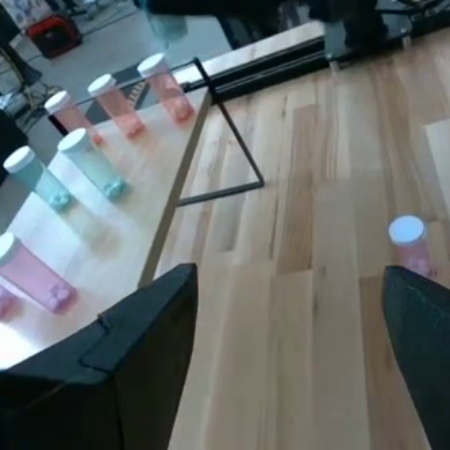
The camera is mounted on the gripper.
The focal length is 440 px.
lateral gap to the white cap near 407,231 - 4.1 in to the right.
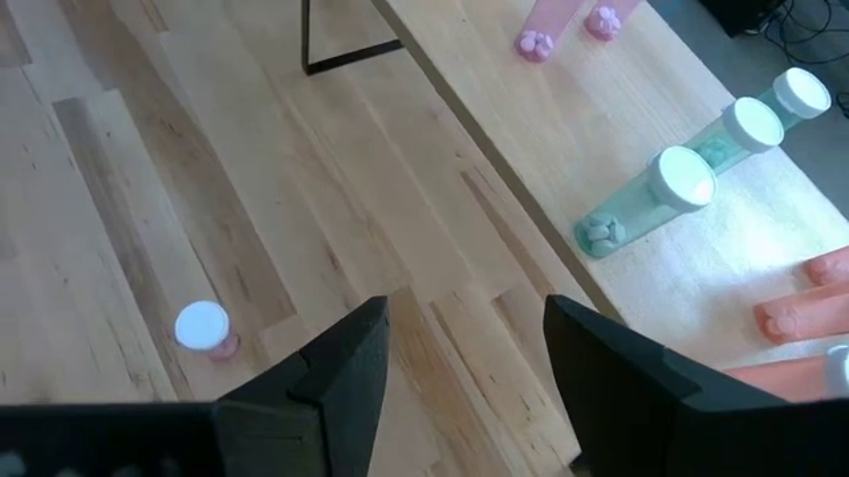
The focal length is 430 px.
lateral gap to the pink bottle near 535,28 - 2.0 in to the right.
